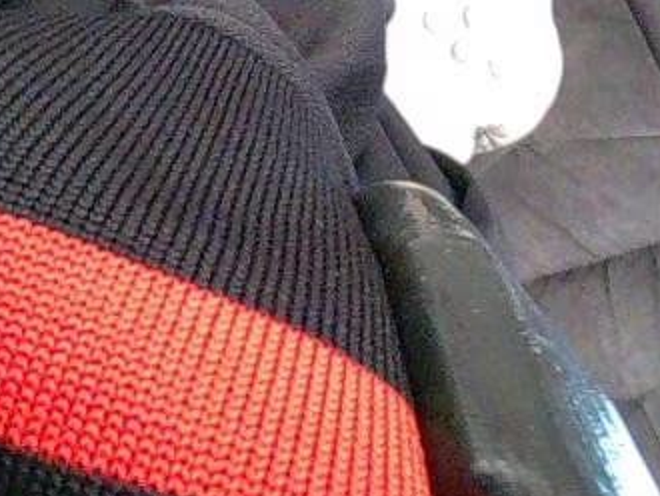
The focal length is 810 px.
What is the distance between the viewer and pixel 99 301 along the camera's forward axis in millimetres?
55

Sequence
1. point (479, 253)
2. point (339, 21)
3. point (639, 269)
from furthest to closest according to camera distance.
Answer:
point (639, 269)
point (339, 21)
point (479, 253)

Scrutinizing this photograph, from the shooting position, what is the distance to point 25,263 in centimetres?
5.5

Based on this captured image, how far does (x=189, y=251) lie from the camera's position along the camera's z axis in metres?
0.060

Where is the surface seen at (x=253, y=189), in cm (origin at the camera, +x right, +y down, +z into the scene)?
(-0.7, -0.5, 7.0)

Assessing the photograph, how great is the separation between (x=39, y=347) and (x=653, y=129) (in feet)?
3.139

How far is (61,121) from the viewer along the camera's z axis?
0.063 meters

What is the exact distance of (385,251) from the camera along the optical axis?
0.251 feet

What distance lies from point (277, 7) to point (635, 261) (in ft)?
2.843

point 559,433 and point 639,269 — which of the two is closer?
point 559,433

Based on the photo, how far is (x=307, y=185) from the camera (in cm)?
7.7

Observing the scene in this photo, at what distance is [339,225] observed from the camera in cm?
7.5

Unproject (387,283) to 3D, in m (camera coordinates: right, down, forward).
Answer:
(0.005, 0.003, 0.073)

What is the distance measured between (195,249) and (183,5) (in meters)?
0.047

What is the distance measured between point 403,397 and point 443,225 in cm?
2.2

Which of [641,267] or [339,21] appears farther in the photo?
[641,267]

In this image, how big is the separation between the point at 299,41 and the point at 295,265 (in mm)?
68

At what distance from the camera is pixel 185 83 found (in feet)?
0.257

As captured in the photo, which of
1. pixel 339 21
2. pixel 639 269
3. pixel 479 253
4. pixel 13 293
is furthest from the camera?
pixel 639 269

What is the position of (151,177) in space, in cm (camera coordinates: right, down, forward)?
(-1.4, -0.6, 6.4)

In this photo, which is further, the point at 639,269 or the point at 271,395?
the point at 639,269

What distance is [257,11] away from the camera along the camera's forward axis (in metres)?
0.105
